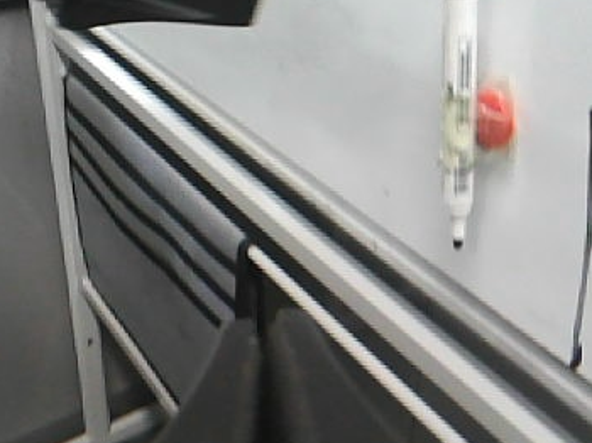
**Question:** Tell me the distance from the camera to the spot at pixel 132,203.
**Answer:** 863 mm.

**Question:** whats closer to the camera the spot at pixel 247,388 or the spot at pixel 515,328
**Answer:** The spot at pixel 247,388, I think.

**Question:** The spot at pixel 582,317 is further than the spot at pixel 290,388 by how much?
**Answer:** Around 294 mm deeper.

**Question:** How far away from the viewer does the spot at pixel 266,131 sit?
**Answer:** Estimated at 582 mm.

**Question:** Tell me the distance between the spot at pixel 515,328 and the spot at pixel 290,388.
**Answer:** Best guess: 357 mm.

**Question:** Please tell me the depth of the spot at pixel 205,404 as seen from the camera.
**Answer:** It's roughly 89 mm from the lens.

